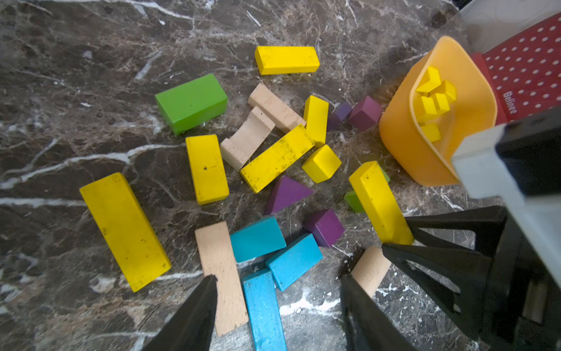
Does the TCP fall short of the purple cube @ (x=324, y=224) after 20cm along its heading? Write 1 for yes and 0 for no.

0

side-to-side offset of the purple cube @ (x=324, y=224) from fingertips
Report lengths in centimetres.

5.1 to the right

How far forward along the gripper's pointing direction does the purple triangle @ (x=289, y=192) sit relative to the gripper's fingertips (centimetres)? Just the number.

11.5

How far is it, along the gripper's heading, from the fingertips to the slim yellow bar @ (x=135, y=246) (centimetres)? Just the number.

5.7

